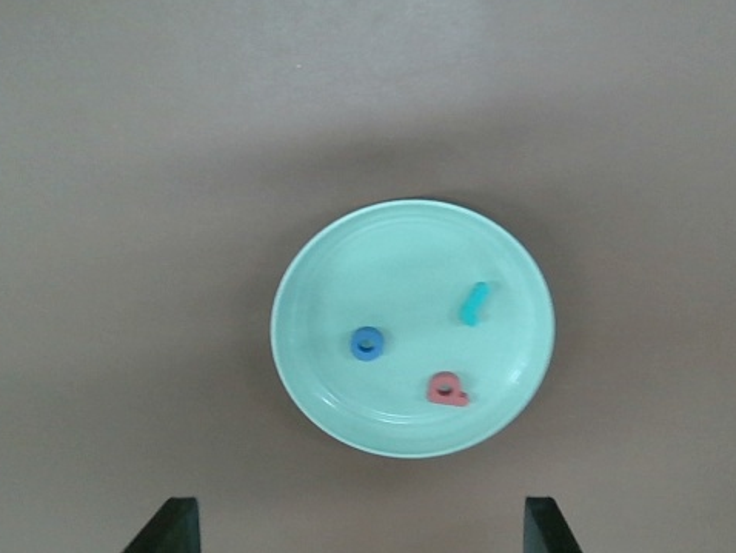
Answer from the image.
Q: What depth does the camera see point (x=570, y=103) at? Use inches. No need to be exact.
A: 15in
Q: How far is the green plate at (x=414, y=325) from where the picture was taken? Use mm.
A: 439mm
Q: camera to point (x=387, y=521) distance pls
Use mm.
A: 499mm
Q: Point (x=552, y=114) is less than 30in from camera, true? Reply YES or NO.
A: YES
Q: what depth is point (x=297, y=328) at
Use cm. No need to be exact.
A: 43cm
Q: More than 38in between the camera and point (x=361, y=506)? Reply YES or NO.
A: NO
